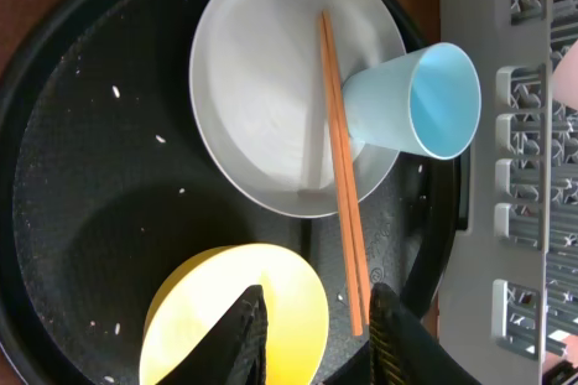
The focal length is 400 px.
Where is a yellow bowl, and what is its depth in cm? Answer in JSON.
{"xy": [206, 284], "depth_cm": 22.7}
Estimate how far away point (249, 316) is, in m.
0.075
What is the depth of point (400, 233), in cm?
37.5
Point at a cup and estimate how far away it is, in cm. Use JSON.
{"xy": [390, 123], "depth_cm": 26.7}
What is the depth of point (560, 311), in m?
0.513
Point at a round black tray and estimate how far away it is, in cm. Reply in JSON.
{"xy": [102, 203], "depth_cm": 23.5}
